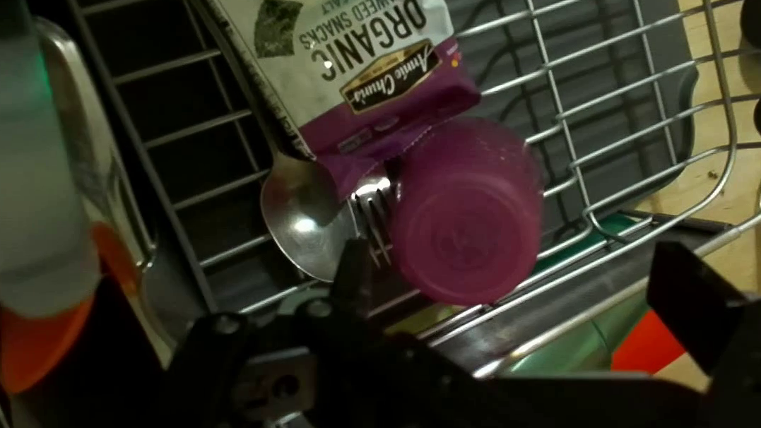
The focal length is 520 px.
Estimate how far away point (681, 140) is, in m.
0.371
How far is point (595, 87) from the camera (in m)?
0.345
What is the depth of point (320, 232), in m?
0.251
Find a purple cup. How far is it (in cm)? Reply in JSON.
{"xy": [468, 207], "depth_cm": 19.2}
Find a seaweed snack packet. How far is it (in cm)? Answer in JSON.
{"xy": [331, 11], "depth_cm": 21.6}
